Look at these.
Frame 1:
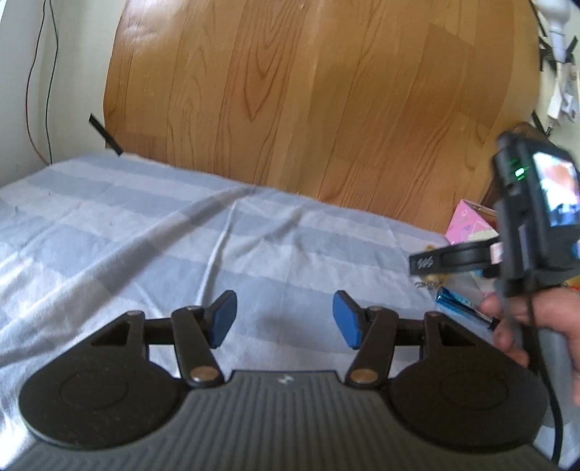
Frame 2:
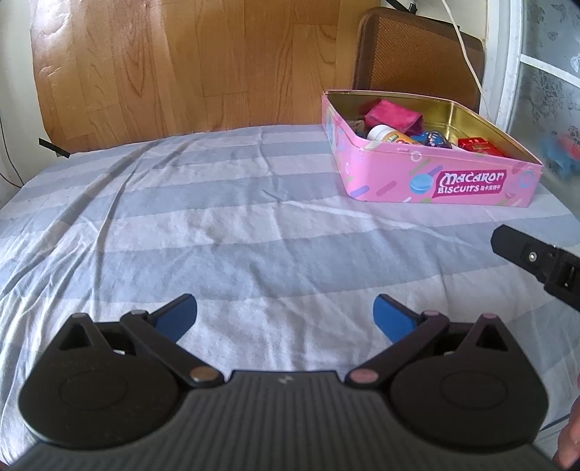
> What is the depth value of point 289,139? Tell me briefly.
Roughly 44.1 centimeters from the viewpoint.
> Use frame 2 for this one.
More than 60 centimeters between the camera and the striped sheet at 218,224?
no
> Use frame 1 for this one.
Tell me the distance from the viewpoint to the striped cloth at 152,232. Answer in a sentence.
I'd say 22.5 centimeters.
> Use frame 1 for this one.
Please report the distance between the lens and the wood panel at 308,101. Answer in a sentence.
The depth is 35.1 centimeters.
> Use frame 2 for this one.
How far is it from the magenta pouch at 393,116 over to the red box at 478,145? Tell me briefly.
Roughly 16.7 centimeters.
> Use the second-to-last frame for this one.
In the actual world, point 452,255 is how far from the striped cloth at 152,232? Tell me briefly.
About 25.3 centimeters.
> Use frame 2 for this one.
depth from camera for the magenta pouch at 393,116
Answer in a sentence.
I'd estimate 43.2 centimeters.
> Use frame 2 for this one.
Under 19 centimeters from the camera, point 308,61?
no
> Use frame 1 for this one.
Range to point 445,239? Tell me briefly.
Approximately 40.3 centimeters.
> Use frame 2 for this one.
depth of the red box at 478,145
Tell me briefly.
36.4 centimeters, roughly.
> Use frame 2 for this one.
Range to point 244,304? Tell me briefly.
Maybe 19.1 centimeters.
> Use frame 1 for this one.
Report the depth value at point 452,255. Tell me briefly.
Approximately 17.7 centimeters.
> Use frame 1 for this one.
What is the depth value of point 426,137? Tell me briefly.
36.6 centimeters.
